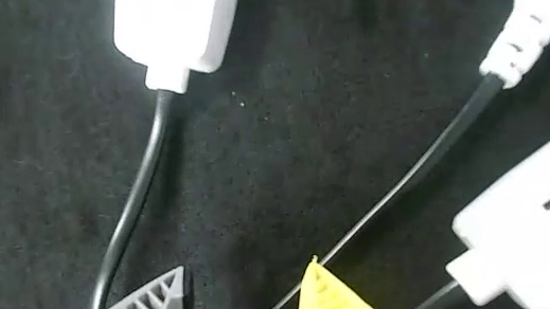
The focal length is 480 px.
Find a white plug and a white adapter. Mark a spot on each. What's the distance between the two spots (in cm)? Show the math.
White plug: at (536, 18), depth ≈ 11.2 cm
White adapter: at (176, 5), depth ≈ 12.9 cm
Difference across the image ≈ 8.6 cm
Depth difference = 12.9 − 11.2 = 1.7 cm
Straight-line distance = √(difference across the image² + depth difference²) = √(8.6² + 1.7²) = 8.8 cm
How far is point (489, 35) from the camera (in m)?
0.123
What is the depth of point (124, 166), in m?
0.154
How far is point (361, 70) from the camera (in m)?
0.132
